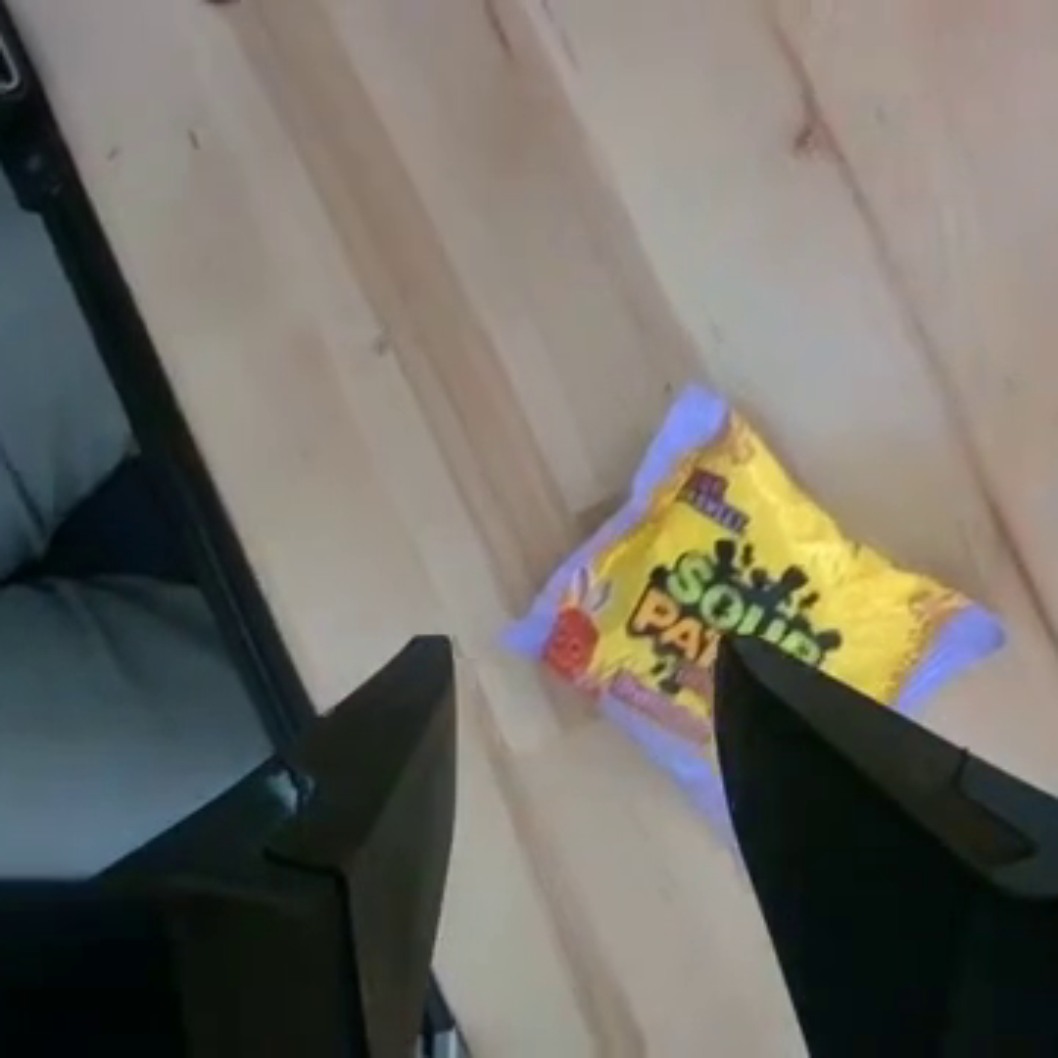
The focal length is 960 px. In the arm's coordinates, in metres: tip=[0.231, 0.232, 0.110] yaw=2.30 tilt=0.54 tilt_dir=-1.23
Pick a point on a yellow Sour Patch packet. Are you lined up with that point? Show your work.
Yellow Sour Patch packet: pixel (762, 601)
Spot straight below the gripper: (800, 555)
Error right in the picture: about -0.007 m
Error up in the picture: about -0.010 m
Picture right, in the arm's axes = (cos(yaw), sin(yaw)) = (cos(2.30), sin(2.30)) = (-0.666, 0.746)
Picture up, in the arm's axes = (-sin(yaw), cos(yaw)) = (-0.746, -0.666)
Move = error right * picture right + error up * picture up = -0.007 * (-0.666, 0.746) + (-0.010) * (-0.746, -0.666) = (0.012, 0.001) m
Goal = tip + move = (0.231, 0.232) + (0.012, 0.001) = (0.243, 0.233) m
Length of the move = sqrt(0.012^2 + 0.001^2) = 0.012 m
Lined up (within 0.02 m)? 0.012 < 0.02, so yes
